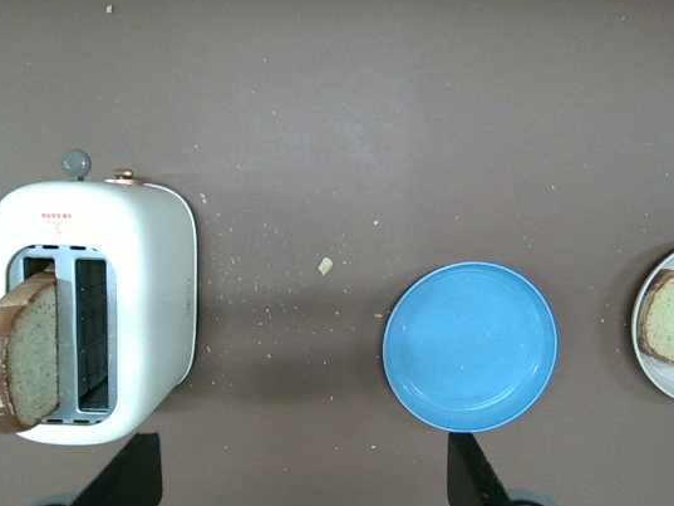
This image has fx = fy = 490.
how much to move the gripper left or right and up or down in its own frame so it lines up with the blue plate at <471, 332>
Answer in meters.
Move the gripper 0.165 meters right and 0.057 meters down.
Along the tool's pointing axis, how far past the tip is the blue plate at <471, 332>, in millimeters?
That'd be 394 millimeters.
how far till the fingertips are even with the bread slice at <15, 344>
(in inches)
Approx. 6.7 inches.
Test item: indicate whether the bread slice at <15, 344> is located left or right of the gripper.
Going by the photo, left.
